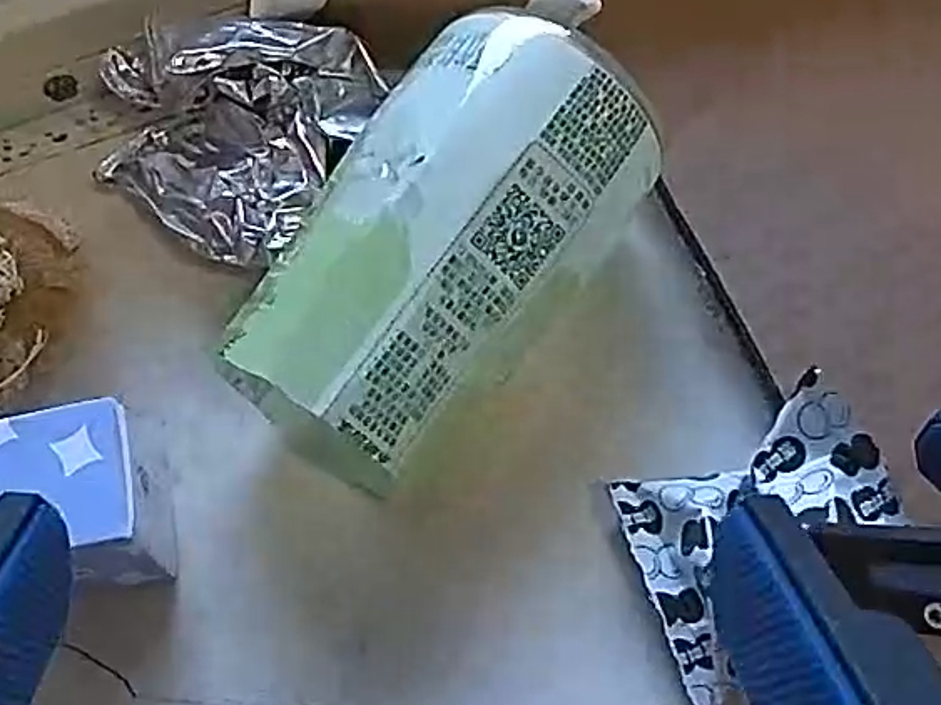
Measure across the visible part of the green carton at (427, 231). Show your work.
True size ≈ 5.5 cm
Edges: (339, 167), (544, 317)
Apparent size = √((544 - 339)² + (317 - 167)²) = 254 px
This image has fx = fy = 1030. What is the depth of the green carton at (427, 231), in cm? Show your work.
Depth = focal length × true size / apparent size = 1030 × 5.5 / 254 = 22.3 cm
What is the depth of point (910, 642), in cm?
8.5
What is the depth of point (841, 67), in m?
0.29
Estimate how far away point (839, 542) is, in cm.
16.6
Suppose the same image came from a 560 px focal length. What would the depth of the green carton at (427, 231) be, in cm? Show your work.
Depth = focal length × true size / apparent size = 560 × 5.5 / 254 = 12.1 cm
